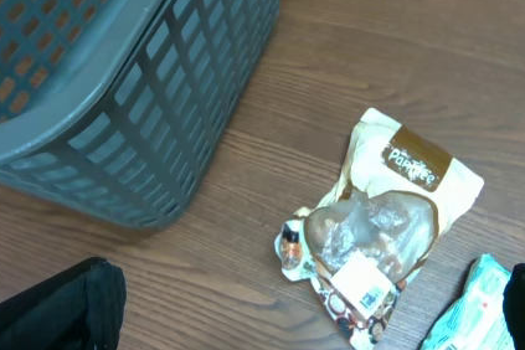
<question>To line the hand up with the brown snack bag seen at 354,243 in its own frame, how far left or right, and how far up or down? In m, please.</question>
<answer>0.042 metres right; 0.190 metres down</answer>
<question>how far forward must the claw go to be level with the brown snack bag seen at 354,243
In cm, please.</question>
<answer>around 23.5 centimetres</answer>
